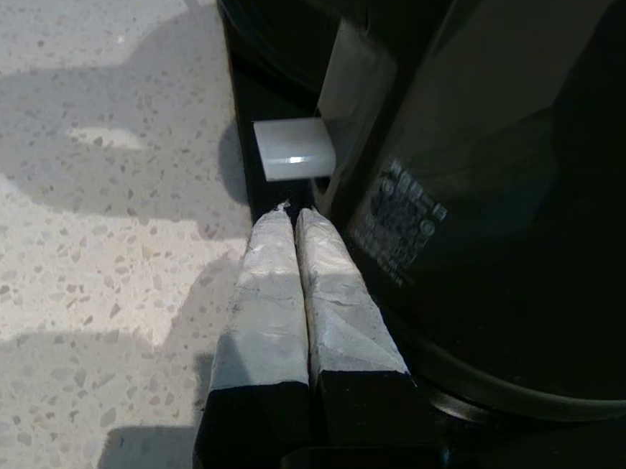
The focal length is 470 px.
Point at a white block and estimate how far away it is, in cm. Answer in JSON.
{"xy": [295, 150], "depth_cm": 12.1}
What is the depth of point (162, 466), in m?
0.131
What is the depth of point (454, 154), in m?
0.093
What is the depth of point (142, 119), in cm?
20.7
